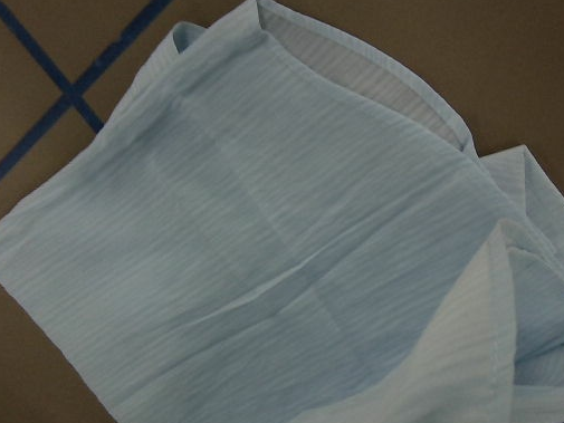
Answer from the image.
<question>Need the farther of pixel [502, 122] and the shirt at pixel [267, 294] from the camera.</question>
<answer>The shirt at pixel [267, 294]</answer>
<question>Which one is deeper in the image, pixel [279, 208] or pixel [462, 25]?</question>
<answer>Pixel [279, 208]</answer>
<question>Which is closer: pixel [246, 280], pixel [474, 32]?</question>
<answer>Pixel [474, 32]</answer>
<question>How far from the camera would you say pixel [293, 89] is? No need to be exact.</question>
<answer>About 13 in</answer>
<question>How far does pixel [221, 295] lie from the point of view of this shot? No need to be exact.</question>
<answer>About 15 in</answer>
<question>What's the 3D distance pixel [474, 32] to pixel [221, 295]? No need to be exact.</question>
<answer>About 10 in</answer>
